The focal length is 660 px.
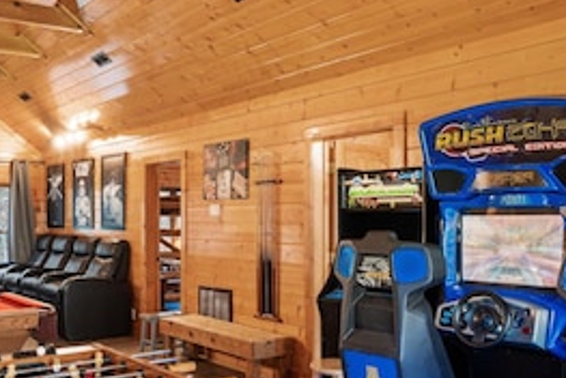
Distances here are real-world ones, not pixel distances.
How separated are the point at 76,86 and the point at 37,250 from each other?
2.87 metres

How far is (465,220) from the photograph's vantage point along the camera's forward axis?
3126 mm

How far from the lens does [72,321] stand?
21.7 feet

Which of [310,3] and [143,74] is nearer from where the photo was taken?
[310,3]

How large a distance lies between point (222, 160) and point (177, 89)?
770mm

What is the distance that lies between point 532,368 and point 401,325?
883mm

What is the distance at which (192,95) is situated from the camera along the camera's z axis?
235 inches

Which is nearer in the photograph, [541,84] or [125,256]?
[541,84]

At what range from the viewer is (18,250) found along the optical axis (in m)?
8.63

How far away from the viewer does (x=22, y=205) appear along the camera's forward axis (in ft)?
28.6

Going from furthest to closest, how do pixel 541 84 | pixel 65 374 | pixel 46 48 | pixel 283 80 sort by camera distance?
1. pixel 46 48
2. pixel 283 80
3. pixel 541 84
4. pixel 65 374

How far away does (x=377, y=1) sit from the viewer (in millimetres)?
4018

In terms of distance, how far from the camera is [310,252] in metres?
4.99

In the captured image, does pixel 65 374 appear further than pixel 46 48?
No

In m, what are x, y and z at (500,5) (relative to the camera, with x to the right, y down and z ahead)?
(1.09, -0.94, 3.74)

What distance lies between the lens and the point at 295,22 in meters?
4.47

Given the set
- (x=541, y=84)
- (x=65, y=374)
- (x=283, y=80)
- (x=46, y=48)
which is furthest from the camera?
(x=46, y=48)

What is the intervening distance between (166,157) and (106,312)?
183 cm

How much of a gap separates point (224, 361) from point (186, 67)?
2507 millimetres

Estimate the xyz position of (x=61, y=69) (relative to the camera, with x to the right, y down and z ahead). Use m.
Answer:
(-2.32, -1.24, 6.68)

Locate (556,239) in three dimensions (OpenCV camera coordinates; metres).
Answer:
(1.08, 0.22, 2.85)

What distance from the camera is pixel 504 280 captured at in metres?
2.97

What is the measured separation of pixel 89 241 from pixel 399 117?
4.66 m
